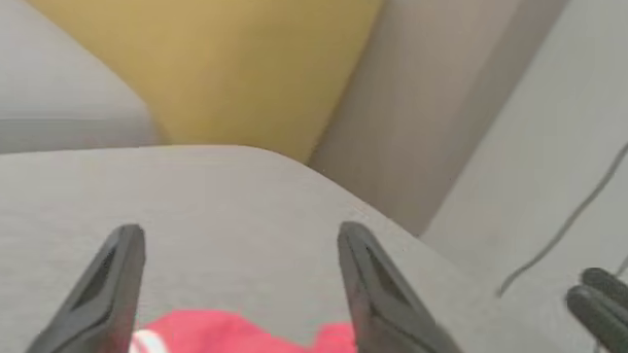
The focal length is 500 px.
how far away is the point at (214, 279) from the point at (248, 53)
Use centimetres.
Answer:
43.1 centimeters
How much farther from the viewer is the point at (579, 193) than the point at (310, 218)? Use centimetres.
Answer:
50.2 centimeters
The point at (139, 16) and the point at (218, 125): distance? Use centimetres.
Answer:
21.3 centimeters
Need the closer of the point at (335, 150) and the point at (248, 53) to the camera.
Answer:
the point at (248, 53)
